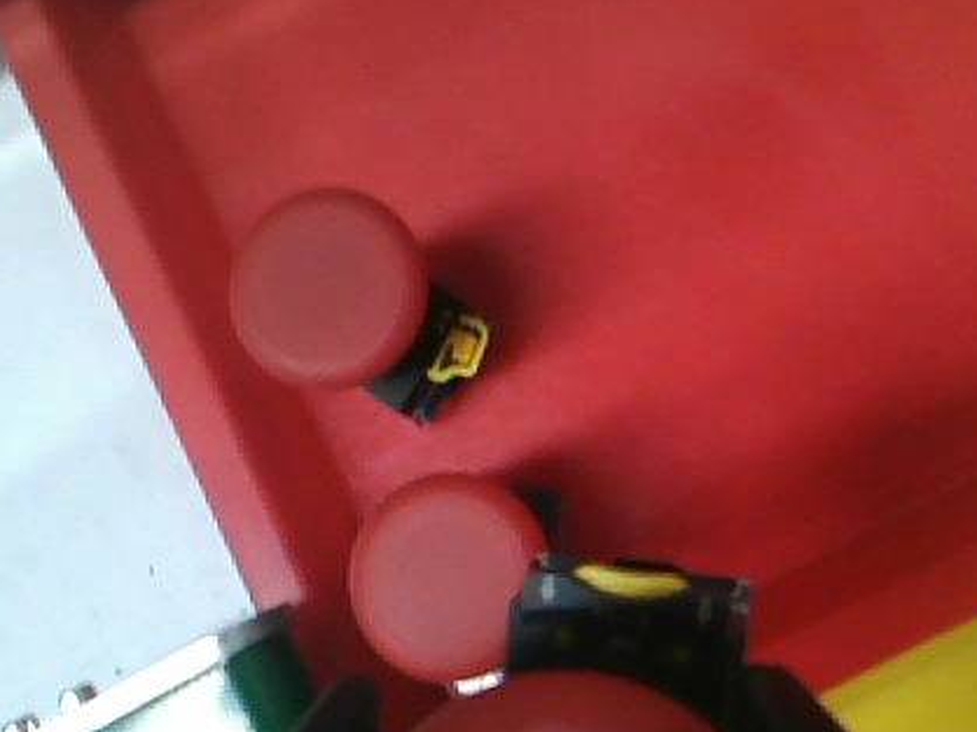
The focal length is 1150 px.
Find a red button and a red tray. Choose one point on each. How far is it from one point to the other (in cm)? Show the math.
Red button: at (330, 288), depth ≈ 22.3 cm
Red tray: at (880, 246), depth ≈ 28.7 cm
Difference in the image plane ≈ 12.6 cm
Depth difference = 28.7 - 22.3 = 6.4 cm
Total distance = √(difference in the image plane² + depth difference²) = √(12.6² + 6.4²) = 14.1 cm
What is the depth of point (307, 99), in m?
0.305
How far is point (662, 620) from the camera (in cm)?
10.9
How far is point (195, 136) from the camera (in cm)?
30.7
